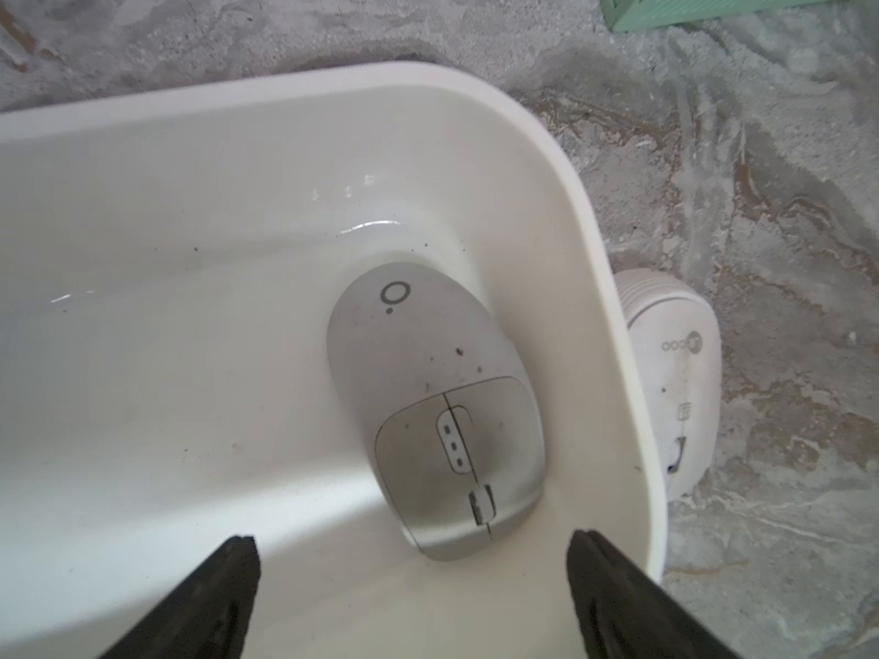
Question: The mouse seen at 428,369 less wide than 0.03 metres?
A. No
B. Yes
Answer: A. No

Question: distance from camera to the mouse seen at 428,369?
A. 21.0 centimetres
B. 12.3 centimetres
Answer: B. 12.3 centimetres

